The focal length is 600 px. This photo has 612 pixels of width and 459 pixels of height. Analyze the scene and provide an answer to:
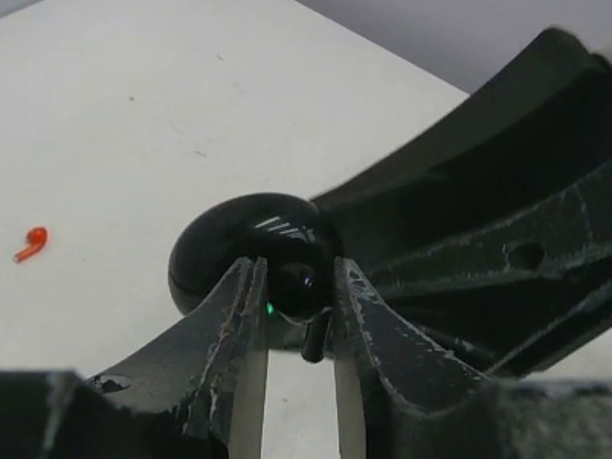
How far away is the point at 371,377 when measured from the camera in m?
0.078

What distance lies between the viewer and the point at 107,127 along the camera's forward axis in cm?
55.1

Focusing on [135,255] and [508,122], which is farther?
[135,255]

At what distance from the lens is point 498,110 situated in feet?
0.575

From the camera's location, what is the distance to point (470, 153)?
0.176m

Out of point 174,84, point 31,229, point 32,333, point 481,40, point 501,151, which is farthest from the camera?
point 481,40

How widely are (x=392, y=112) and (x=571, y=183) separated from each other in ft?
1.591

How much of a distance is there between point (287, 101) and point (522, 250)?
1.609 feet

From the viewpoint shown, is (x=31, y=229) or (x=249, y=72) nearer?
(x=31, y=229)

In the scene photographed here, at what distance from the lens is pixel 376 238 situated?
0.616ft

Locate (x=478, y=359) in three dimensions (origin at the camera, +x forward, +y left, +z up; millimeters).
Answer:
(178, -51, -38)

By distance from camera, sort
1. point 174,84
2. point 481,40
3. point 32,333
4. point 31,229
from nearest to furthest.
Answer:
1. point 32,333
2. point 31,229
3. point 174,84
4. point 481,40

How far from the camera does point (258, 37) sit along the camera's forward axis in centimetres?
68.3

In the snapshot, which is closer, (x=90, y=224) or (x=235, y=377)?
(x=235, y=377)

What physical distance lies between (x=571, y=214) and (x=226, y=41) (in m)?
0.576

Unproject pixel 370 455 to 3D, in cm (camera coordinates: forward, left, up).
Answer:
(6.6, -0.7, -2.5)

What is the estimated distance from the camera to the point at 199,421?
0.064m

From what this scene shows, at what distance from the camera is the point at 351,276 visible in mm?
129

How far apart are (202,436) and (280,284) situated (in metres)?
0.086

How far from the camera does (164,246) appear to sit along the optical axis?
1.584 ft

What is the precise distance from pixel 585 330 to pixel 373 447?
132mm

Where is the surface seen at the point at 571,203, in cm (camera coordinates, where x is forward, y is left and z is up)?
(15.5, -6.9, 0.7)

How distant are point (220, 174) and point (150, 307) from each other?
0.149 m
